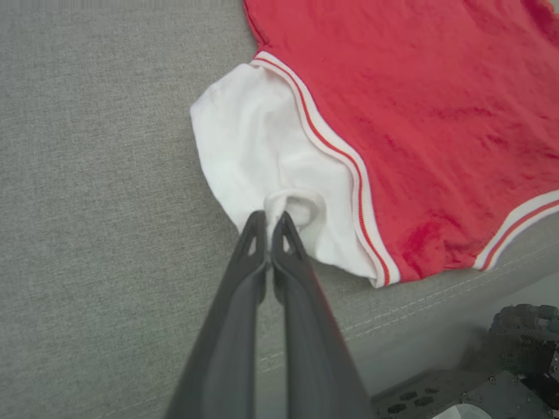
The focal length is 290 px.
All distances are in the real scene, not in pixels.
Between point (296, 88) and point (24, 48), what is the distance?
0.174m

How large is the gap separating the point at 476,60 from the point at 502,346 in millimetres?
403

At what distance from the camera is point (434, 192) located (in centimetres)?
18.2

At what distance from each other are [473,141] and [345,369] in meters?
0.205

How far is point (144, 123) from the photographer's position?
15.9 cm

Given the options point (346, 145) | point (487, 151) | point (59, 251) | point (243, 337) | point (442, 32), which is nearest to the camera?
point (243, 337)

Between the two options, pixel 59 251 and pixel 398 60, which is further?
pixel 398 60

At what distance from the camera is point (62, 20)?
0.170 meters

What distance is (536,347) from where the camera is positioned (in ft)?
1.239

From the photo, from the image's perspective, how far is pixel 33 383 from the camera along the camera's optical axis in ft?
0.391

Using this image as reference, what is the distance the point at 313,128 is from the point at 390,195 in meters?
0.062

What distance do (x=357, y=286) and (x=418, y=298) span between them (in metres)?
0.038

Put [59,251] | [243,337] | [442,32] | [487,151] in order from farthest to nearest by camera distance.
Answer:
[442,32]
[487,151]
[59,251]
[243,337]

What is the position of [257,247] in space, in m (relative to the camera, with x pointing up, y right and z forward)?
(-0.011, -0.007, 0.085)

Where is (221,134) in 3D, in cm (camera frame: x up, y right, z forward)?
(4.0, -3.1, 14.7)

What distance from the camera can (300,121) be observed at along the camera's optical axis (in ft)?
0.558

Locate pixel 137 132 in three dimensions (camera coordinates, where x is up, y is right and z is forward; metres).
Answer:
(0.045, -0.082, 0.157)

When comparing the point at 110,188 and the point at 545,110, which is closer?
the point at 110,188

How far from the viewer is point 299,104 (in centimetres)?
16.9

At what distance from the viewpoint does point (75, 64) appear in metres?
0.161

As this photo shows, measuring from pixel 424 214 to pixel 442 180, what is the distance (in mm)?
26

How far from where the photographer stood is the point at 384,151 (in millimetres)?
185

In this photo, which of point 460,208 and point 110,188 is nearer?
point 110,188
